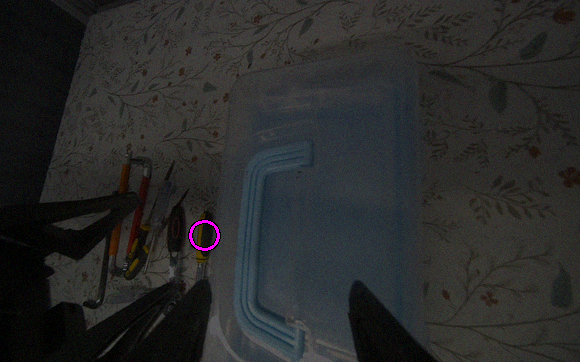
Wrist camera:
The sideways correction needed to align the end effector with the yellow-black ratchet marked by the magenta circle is 4.2 inches to the left.
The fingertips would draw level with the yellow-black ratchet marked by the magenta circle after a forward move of 6.6 inches.
